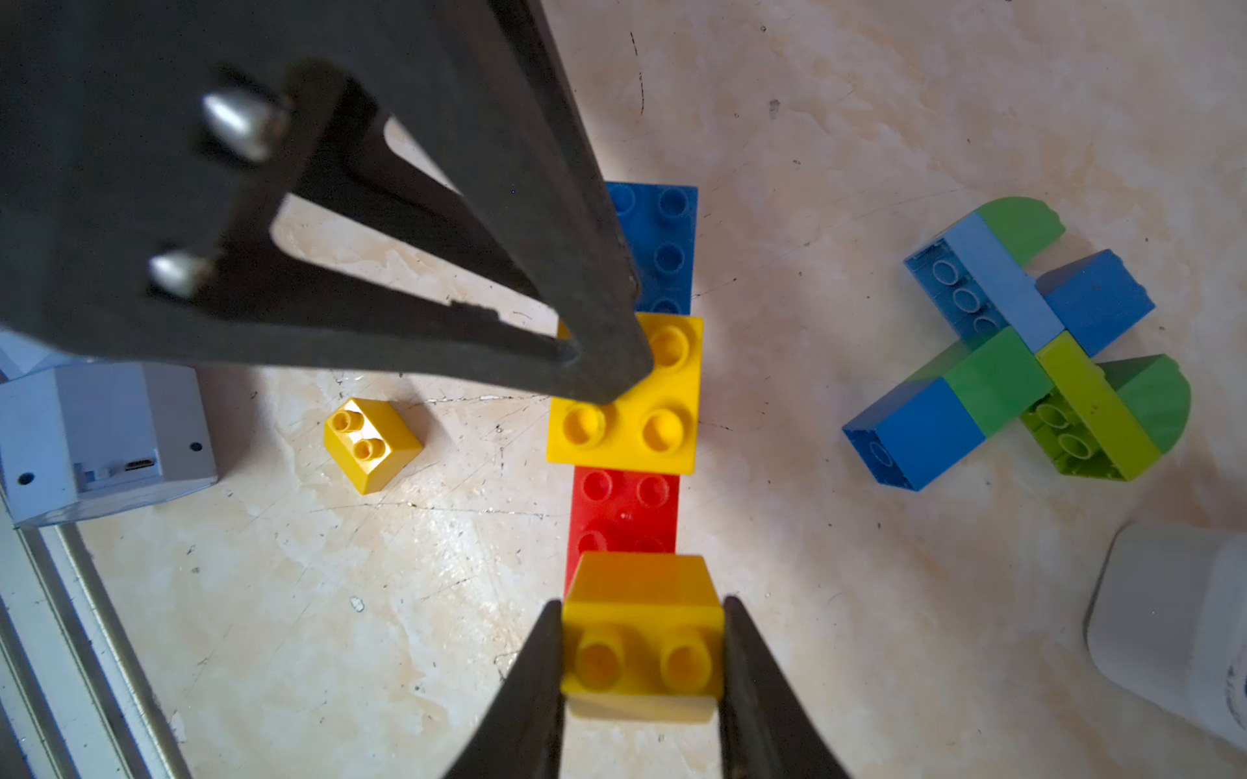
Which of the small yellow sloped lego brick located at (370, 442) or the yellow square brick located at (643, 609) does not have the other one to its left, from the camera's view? The small yellow sloped lego brick.
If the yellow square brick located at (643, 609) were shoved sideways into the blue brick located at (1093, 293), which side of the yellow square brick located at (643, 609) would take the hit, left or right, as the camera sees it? Right.
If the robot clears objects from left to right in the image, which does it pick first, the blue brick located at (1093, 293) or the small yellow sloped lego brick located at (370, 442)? The small yellow sloped lego brick.
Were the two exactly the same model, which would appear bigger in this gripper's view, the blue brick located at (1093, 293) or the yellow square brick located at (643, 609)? The yellow square brick.
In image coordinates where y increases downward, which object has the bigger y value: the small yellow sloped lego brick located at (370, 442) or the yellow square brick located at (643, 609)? The yellow square brick.
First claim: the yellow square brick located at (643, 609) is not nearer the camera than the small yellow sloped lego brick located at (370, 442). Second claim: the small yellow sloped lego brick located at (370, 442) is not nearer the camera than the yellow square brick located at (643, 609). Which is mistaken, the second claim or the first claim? The first claim.
